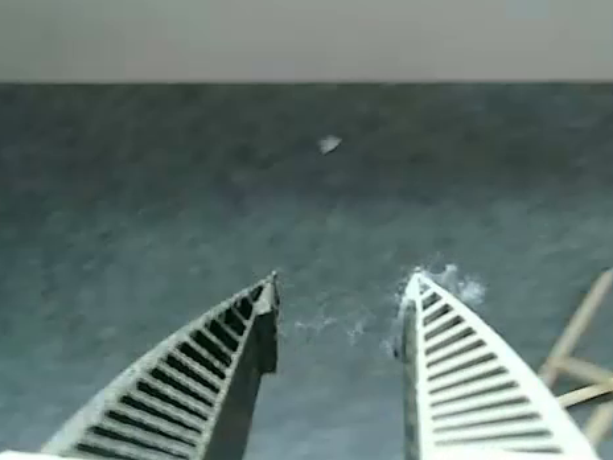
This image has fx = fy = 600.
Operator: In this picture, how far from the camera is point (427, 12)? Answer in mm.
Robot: 422 millimetres
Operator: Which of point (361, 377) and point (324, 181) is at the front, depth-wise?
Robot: Point (361, 377)
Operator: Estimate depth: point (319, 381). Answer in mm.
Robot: 342 millimetres
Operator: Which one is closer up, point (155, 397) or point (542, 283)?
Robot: Point (155, 397)
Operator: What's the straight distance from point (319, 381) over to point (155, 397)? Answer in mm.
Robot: 252 millimetres
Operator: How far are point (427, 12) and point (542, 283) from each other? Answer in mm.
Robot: 202 millimetres
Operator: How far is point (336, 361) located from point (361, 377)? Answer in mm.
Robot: 17 millimetres
